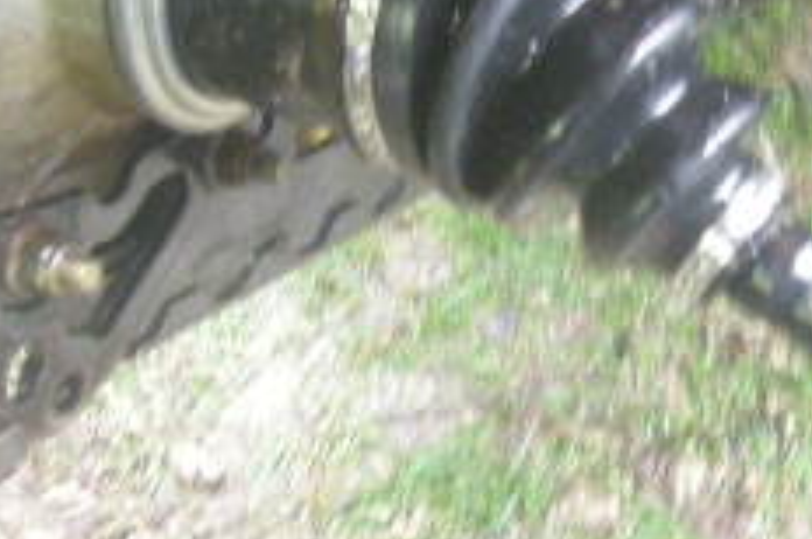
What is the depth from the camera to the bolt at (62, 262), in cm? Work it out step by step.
Opposite edges: (6, 258), (106, 283)
True size across the line of sight ≈ 2.8 cm
Size in pixels = √((106 − 6)² + (283 − 258)²) = 103 px
Focal length ≈ 2260 px
Depth = focal length × true size ÷ size in pixels = 2260 × 2.8 ÷ 103 = 61.4 cm
